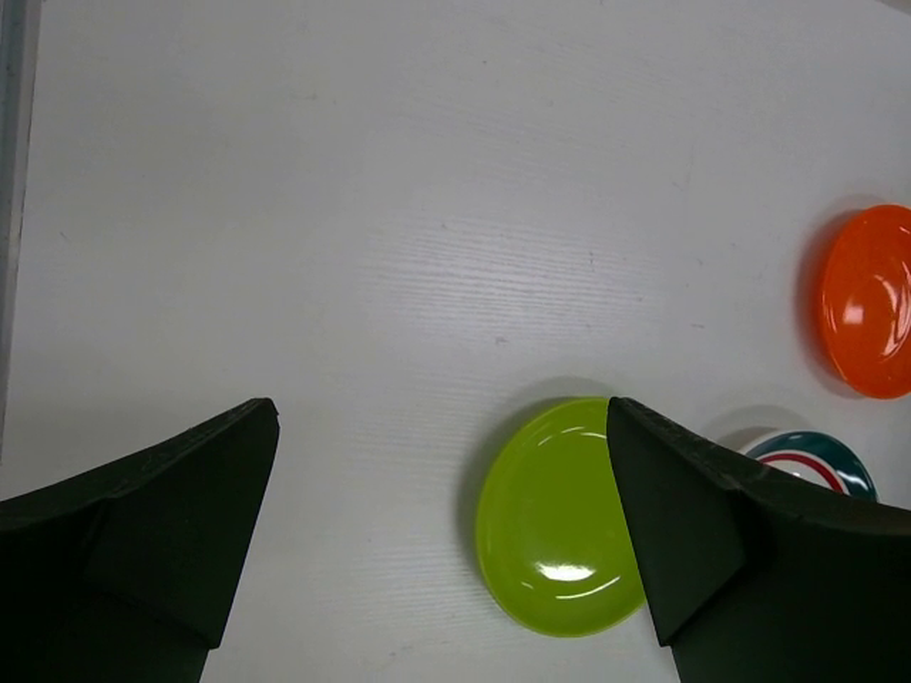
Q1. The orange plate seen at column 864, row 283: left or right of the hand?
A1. My answer: right.

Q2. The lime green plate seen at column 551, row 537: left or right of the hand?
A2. My answer: right.

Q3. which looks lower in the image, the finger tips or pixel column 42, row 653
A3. In the image, pixel column 42, row 653 appears lower than the finger tips.

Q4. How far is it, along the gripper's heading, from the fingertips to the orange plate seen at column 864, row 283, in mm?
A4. Roughly 230 mm.

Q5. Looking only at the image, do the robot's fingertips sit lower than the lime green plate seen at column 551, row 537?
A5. No.

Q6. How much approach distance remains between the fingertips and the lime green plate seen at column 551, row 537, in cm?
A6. The lime green plate seen at column 551, row 537 is 4.6 cm ahead.

